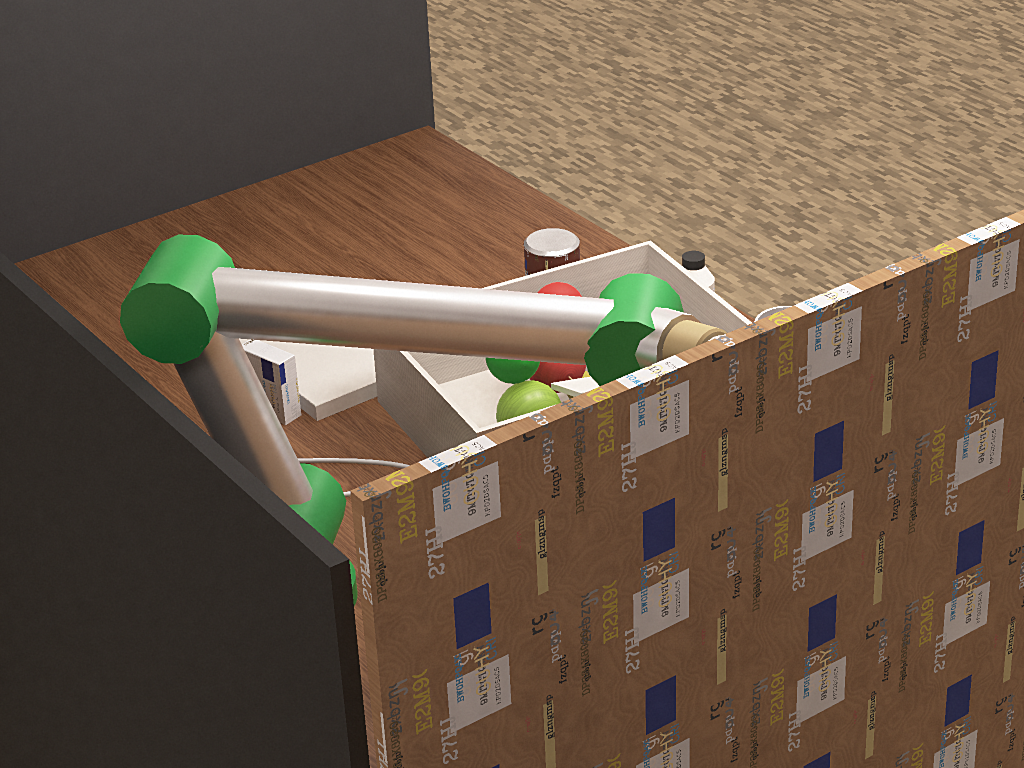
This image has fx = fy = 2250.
Operator: farther from camera: pixel (737, 678) than pixel (258, 350)? (yes/no)
Robot: No
Operator: In three-dimensional space, how far apart are the box at (276, 378) and pixel (902, 336)?
Robot: 0.90 m
Operator: Between the box at (276, 378) and pixel (902, 336), which is nearer the lens?
Robot: Pixel (902, 336)
Operator: Distance from camera: which is greater, pixel (397, 431) or pixel (224, 367)?
Robot: Pixel (397, 431)
Operator: distance from camera to pixel (571, 368)?
Robot: 2.77 m
